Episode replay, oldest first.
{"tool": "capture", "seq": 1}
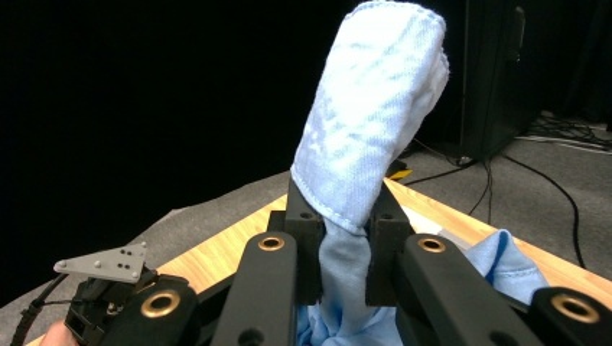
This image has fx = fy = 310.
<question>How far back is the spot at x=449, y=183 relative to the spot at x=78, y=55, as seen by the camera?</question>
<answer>Depth difference is 58 cm.</answer>
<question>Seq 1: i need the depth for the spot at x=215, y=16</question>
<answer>That's 108 cm.</answer>
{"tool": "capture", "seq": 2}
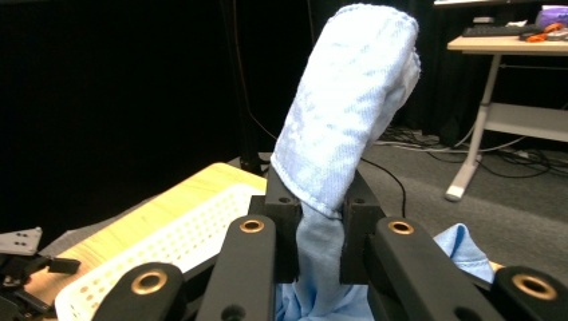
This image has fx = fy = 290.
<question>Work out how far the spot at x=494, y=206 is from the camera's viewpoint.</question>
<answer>That's 138 cm.</answer>
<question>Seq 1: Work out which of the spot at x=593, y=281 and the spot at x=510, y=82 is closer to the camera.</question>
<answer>The spot at x=593, y=281.</answer>
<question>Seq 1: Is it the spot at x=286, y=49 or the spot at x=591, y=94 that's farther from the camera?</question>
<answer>The spot at x=591, y=94 is further away.</answer>
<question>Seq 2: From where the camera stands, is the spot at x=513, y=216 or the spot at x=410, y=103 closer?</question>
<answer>The spot at x=513, y=216.</answer>
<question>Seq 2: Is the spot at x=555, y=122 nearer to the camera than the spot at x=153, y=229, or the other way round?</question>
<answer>The spot at x=153, y=229, by the look of it.</answer>
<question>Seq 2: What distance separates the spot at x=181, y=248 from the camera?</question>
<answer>45 cm or so.</answer>
